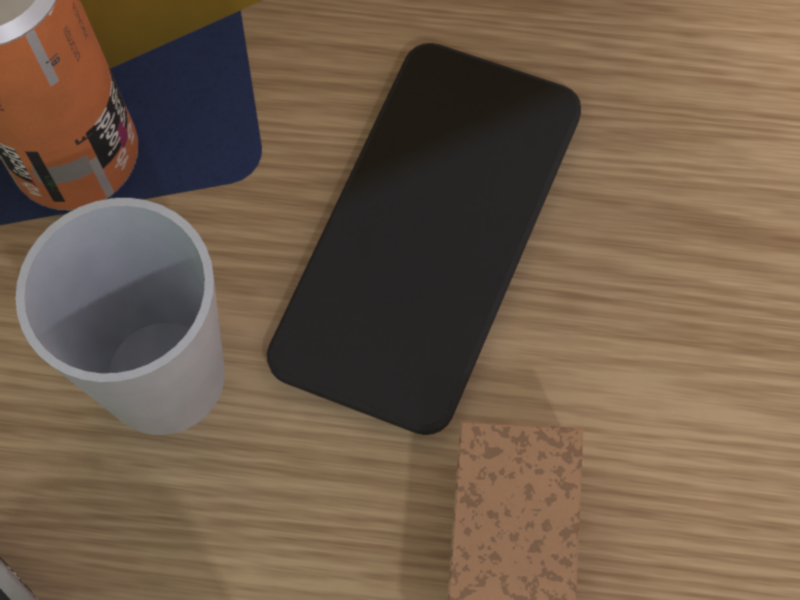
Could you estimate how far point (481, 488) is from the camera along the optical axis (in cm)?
59.3

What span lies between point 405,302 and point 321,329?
34mm

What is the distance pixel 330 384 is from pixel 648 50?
19.4cm

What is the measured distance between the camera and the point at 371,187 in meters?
0.679

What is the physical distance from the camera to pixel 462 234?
66.8 cm

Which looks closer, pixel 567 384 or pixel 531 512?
pixel 531 512

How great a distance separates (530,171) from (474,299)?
5.9 cm

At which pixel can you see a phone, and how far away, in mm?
(425,238), 669 mm

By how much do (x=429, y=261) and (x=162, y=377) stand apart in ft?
0.432

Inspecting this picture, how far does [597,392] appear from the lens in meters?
0.649

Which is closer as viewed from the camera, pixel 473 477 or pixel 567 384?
pixel 473 477

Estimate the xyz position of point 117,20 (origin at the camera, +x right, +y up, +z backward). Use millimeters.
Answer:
(-114, 113, -690)

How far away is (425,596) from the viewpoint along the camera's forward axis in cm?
62.3

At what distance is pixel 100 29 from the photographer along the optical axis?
69.0cm

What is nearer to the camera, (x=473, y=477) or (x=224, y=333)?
(x=473, y=477)

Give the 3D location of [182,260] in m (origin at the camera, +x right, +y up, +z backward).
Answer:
(-0.078, 0.014, -0.613)

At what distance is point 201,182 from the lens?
693mm

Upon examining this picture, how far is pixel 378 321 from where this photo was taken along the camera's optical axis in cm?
65.7
